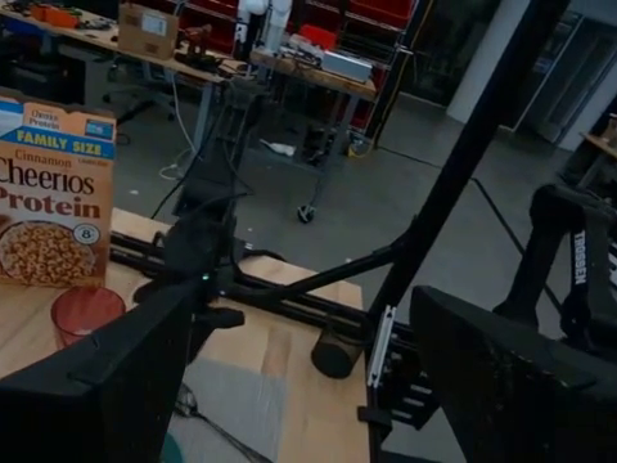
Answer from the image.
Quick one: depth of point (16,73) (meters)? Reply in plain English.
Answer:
2.54 meters.
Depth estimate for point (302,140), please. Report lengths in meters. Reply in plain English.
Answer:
That's 3.33 meters.
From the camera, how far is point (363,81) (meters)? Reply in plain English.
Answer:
2.58 meters, roughly.
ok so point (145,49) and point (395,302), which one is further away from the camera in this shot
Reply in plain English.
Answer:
It's point (145,49).
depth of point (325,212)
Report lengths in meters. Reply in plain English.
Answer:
I'd estimate 3.25 meters.
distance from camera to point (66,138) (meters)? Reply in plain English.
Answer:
Its depth is about 0.58 meters.
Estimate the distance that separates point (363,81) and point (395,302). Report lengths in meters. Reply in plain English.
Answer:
The distance is about 2.05 meters.
